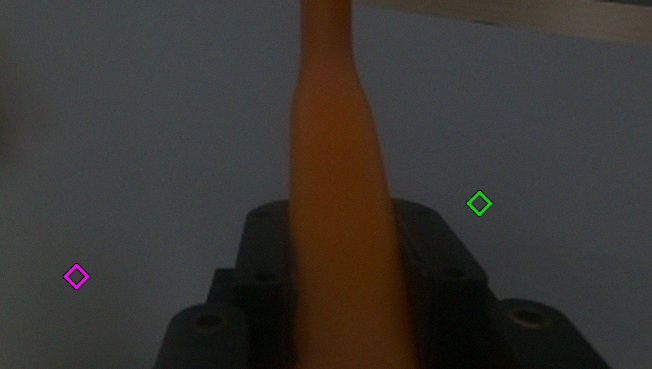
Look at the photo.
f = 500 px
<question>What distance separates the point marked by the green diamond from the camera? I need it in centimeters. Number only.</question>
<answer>22.5</answer>
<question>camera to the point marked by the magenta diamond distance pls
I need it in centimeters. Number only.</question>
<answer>20.0</answer>
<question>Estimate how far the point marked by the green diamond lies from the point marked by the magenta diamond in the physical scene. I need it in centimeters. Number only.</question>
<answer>17.8</answer>
